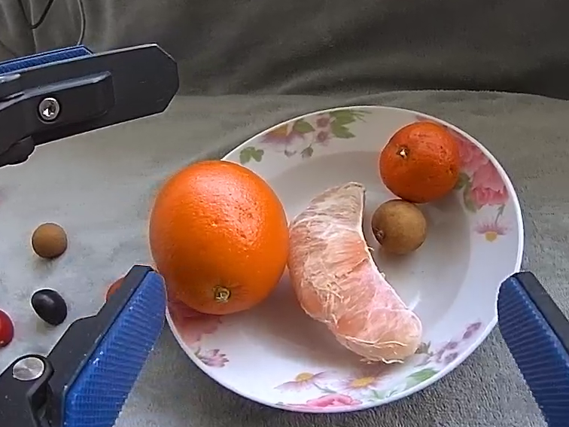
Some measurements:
Taking image rows numbered from the top, is the row of the pomelo segment minus the row of the small brown fruit located at 398,221 negative or positive? Answer: positive
Reading the photo as a north-up map, which of the small brown fruit located at 398,221 or the pomelo segment would you reach first when walking in from its northern edge? Answer: the small brown fruit
